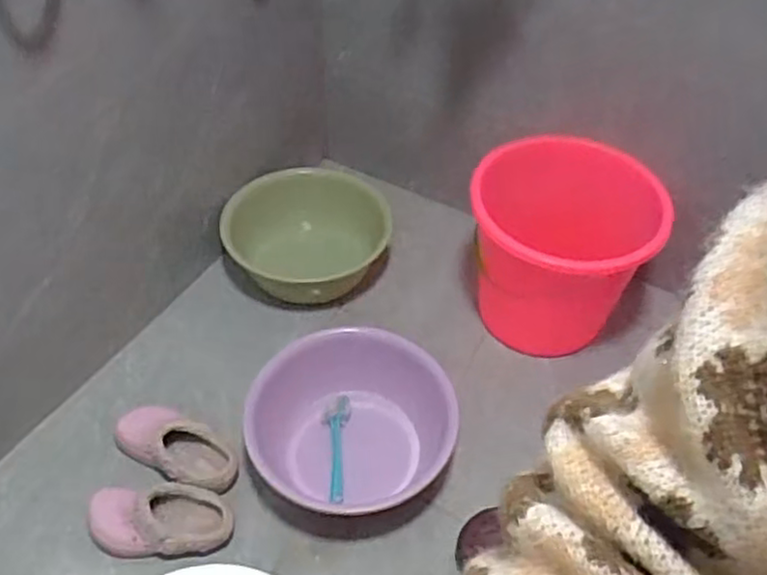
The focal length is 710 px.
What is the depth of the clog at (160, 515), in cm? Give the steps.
Endpoints: (87, 523), (232, 516)
Physical span: about 23.2 cm
Span in the image = sqrt((232 - 87)^2 + (523 - 516)^2) = 145 px
Depth = focal length * physical span / span in the image = 710 * 23.2 / 145 = 113.6 cm
